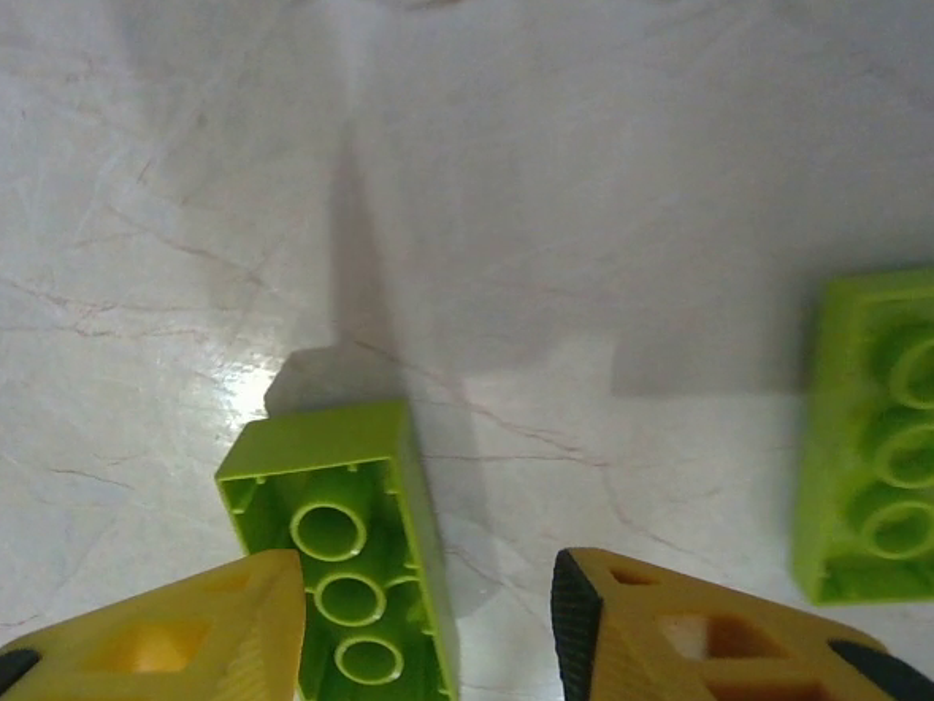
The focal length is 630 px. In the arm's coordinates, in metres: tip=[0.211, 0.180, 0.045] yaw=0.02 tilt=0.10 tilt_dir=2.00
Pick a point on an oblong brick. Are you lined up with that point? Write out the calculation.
Oblong brick: pixel (343, 578)
Spot straight below the gripper: (433, 489)
Error right in the picture ≈ -0.017 m
Error up in the picture ≈ -0.018 m
Picture right, in the arm's axes = (cos(yaw), sin(yaw)) = (cos(0.02), sin(0.02)) = (1.000, 0.020)
Picture up, in the arm's axes = (-sin(yaw), cos(yaw)) = (-0.020, 1.000)
Move = error right · picture right + error up · picture up = -0.017 · (1.000, 0.020) + (-0.018) · (-0.020, 1.000) = (-0.017, -0.018) m
Target = tip + move = (0.211, 0.180) + (-0.017, -0.018) = (0.194, 0.162) m
Distance to move = √((-0.017)² + (-0.018)²) = 0.025 m
Lined up (within 0.02 m)? 0.025 ≥ 0.02, so no
